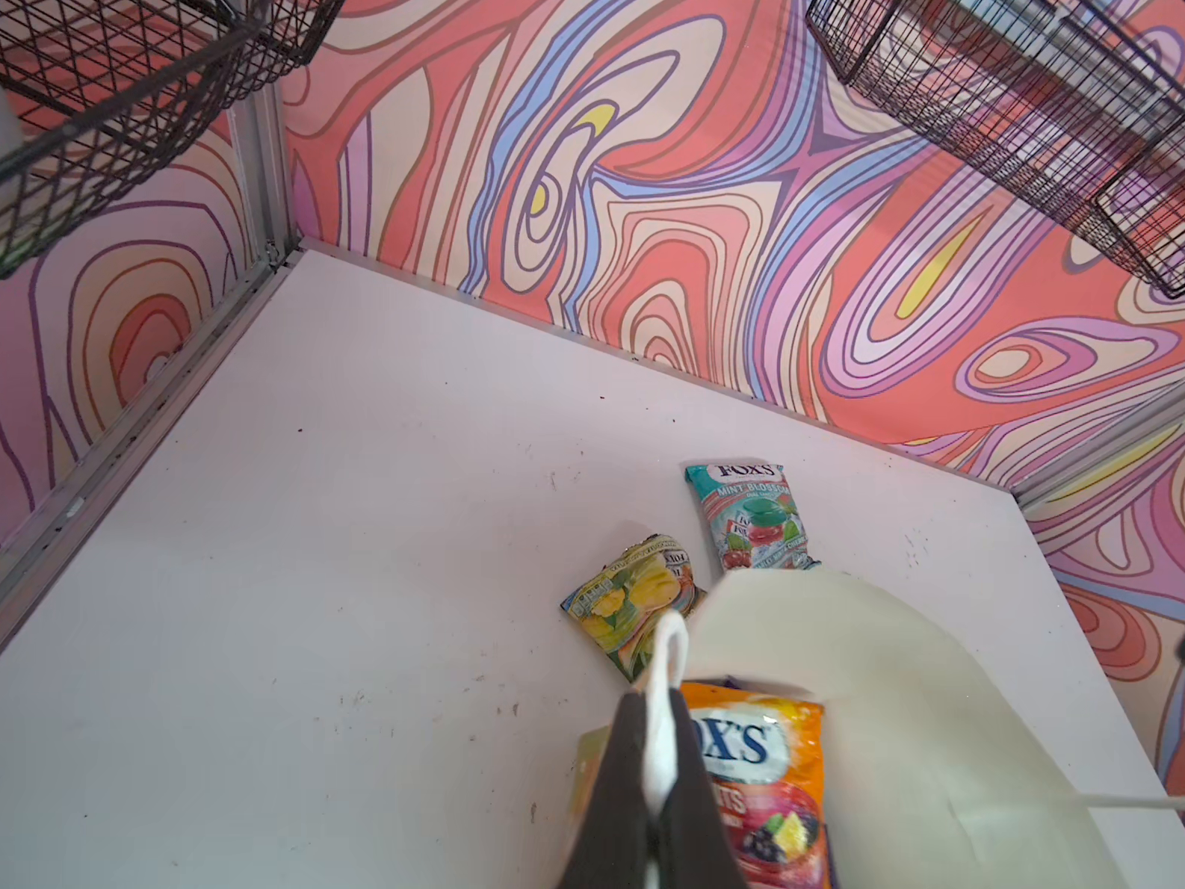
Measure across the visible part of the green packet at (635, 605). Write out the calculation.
Actual span ≈ 11.1 cm
Edge pixels: (596, 642), (689, 557)
Apparent span = sqrt((689 - 596)^2 + (642 - 557)^2) = 126 px
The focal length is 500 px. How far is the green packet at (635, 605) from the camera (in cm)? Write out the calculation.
Depth = focal length * actual span / apparent span = 500 * 11.1 / 126 = 44.0 cm
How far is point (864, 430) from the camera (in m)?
0.820
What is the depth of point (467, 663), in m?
0.389
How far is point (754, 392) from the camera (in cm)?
76.2
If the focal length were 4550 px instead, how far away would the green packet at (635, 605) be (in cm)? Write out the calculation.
Depth = focal length * actual span / apparent span = 4550 * 11.1 / 126 = 400.8 cm
